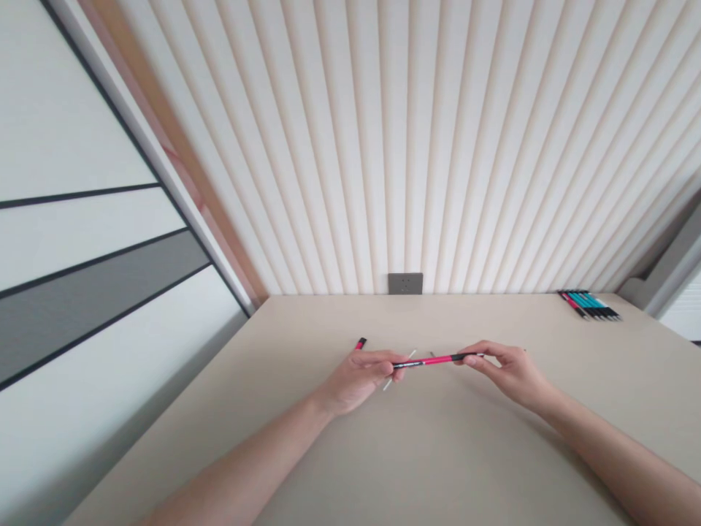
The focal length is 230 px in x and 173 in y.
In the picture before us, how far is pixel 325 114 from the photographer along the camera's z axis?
928 millimetres

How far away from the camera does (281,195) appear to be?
47.32 inches

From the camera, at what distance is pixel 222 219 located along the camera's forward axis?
0.537 meters

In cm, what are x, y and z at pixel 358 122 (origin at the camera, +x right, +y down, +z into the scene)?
(3.4, -73.8, 91.9)

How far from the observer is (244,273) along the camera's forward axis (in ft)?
2.054

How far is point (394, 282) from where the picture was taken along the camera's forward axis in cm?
57.3

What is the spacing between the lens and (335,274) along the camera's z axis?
1443 mm

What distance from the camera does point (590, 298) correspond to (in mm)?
474

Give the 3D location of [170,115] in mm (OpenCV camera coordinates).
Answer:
(-261, -295, 415)

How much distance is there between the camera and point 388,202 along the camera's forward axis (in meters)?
0.444

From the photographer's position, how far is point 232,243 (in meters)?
0.571

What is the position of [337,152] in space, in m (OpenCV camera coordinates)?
(-0.047, -0.617, 1.002)
